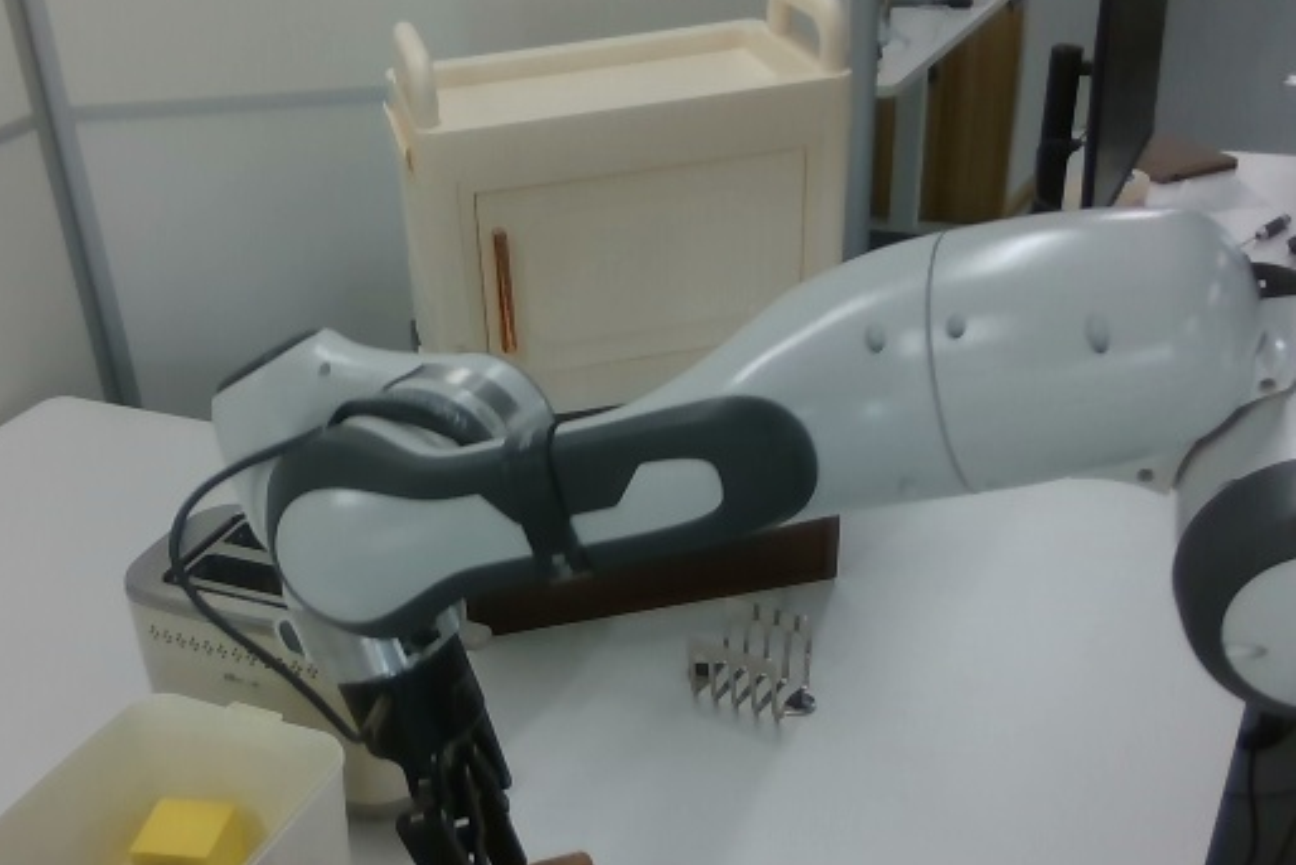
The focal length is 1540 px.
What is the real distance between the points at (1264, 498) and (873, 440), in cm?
14.3
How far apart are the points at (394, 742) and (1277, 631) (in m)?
0.457
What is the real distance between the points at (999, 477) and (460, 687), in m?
0.337
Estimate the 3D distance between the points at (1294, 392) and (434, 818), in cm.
46.1
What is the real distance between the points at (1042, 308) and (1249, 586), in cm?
12.6
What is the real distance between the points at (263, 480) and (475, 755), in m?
0.214
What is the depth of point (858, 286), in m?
0.628
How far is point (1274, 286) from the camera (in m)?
0.641
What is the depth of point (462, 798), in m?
0.871
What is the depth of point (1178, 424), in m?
0.583
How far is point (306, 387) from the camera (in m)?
0.778
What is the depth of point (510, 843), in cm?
94.5
